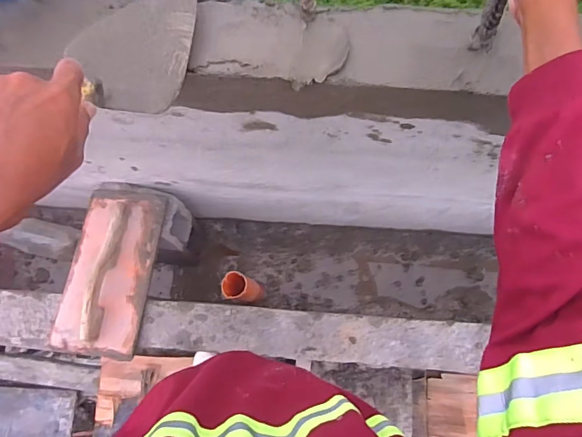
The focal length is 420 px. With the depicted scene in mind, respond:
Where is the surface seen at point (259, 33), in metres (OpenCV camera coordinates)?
(-0.037, -0.218, 0.498)

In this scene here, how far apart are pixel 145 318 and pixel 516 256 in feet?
2.344

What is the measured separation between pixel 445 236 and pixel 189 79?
0.803 meters

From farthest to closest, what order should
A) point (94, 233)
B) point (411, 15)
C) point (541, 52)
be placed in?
1. point (94, 233)
2. point (411, 15)
3. point (541, 52)

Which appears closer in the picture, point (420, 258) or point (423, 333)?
point (423, 333)

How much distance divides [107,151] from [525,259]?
67.9cm

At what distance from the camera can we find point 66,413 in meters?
1.470

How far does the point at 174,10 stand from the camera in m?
0.475

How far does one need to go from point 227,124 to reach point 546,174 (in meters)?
0.430

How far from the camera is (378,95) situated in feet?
1.612

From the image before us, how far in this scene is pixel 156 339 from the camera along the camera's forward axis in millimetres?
839

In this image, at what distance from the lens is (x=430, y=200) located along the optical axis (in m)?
0.885

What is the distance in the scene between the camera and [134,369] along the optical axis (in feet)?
4.685

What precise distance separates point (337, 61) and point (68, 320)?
0.727 m

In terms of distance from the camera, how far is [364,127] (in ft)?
1.897

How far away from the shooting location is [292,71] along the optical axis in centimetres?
47.9

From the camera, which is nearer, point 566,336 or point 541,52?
point 566,336

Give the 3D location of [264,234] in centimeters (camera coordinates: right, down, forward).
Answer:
(-7.0, 4.5, 115.1)

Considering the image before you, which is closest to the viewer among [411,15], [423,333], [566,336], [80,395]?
[566,336]

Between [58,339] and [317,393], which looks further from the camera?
[58,339]

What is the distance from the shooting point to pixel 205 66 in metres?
0.492

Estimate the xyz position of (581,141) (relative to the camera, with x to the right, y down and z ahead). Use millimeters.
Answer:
(218, -58, 301)

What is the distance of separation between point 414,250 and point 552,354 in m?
0.848
